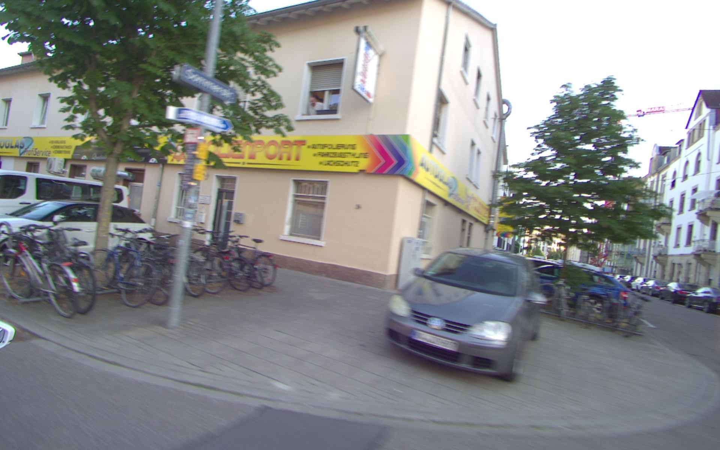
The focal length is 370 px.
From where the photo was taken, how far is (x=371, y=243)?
10006 mm

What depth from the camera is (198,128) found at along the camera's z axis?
4907 mm

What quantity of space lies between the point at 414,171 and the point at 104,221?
23.9 feet

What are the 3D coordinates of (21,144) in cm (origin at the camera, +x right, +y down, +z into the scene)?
(-1796, -457, 1953)

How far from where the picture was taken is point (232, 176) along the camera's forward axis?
12.6 m

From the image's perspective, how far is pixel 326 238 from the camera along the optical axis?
35.0 ft

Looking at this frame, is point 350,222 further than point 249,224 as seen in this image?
No

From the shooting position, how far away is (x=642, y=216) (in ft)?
37.4

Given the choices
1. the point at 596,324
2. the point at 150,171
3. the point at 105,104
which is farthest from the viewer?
the point at 150,171

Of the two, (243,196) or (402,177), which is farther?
(243,196)

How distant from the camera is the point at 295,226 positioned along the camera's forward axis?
11547mm

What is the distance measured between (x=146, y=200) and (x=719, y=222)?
40.9 metres

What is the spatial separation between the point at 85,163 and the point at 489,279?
1839 cm

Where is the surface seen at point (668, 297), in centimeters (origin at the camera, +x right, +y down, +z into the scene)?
(2171, 426, 2619)

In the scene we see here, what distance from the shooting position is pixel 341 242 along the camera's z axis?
1041 cm

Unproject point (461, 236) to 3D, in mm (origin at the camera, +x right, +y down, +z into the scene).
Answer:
(4700, 69, 17479)

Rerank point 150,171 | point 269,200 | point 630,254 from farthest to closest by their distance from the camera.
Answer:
point 630,254, point 150,171, point 269,200

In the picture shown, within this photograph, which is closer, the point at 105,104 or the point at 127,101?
the point at 127,101

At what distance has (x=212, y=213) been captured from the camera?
42.9ft

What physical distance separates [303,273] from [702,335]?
12.2 m

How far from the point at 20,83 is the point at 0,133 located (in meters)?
3.04

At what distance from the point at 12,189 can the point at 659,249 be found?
54082 millimetres

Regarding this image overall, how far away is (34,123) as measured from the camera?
19640 millimetres
